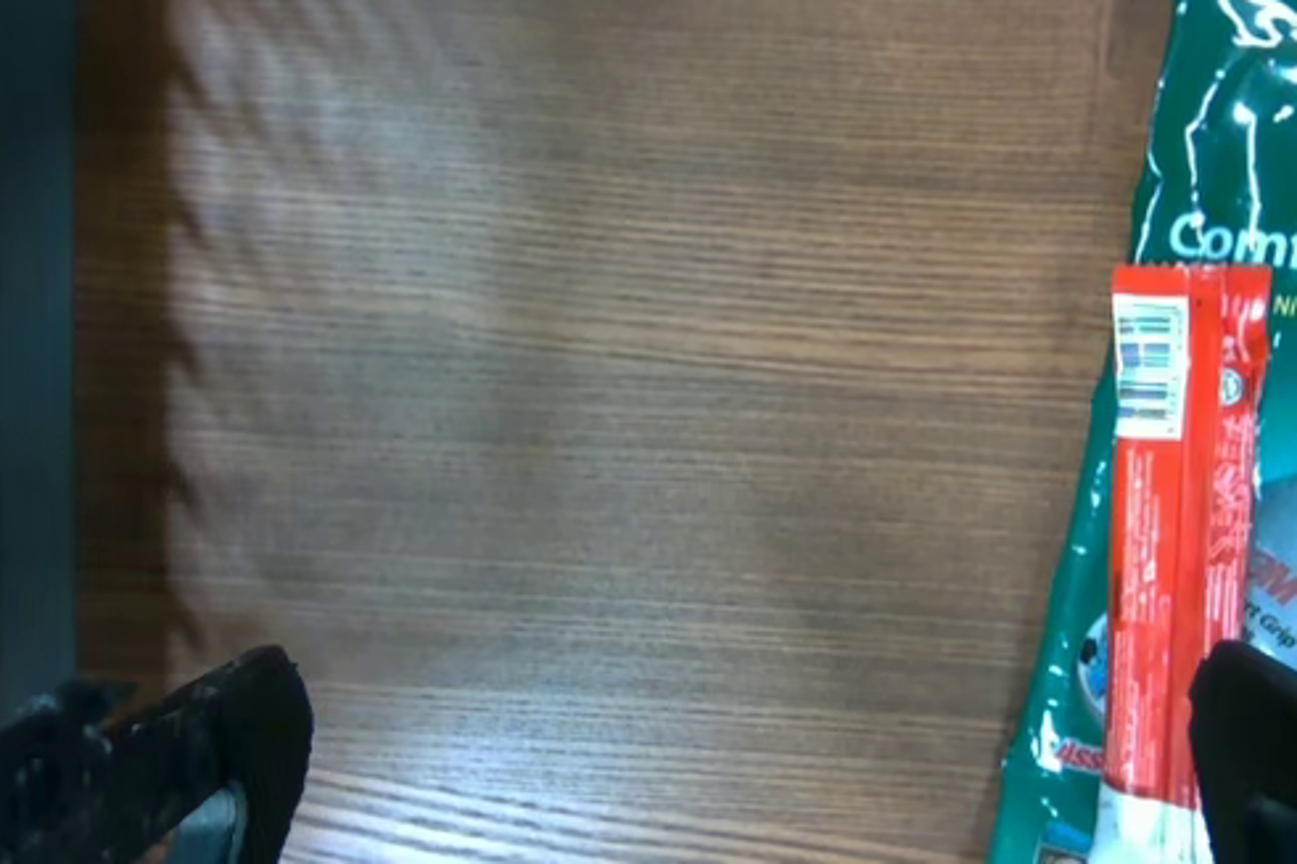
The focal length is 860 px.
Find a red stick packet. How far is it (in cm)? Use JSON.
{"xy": [1190, 310], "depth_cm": 19.0}
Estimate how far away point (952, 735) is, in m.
0.220
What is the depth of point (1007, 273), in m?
0.212
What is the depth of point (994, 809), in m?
0.220
